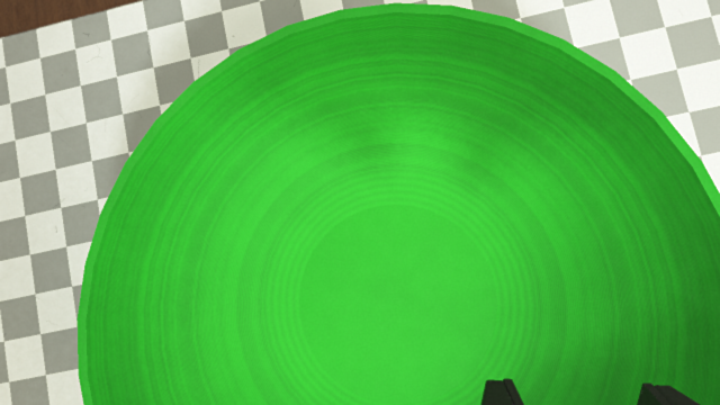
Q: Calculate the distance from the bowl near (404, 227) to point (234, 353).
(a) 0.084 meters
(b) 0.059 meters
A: (a) 0.084 meters
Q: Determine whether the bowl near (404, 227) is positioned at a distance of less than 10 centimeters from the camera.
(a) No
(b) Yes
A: (a) No
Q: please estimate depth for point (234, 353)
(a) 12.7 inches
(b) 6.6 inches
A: (b) 6.6 inches
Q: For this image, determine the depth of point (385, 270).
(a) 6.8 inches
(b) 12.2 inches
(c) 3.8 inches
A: (a) 6.8 inches
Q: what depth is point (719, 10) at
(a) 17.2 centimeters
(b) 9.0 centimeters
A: (a) 17.2 centimeters
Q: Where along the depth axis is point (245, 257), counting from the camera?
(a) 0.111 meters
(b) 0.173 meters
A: (b) 0.173 meters
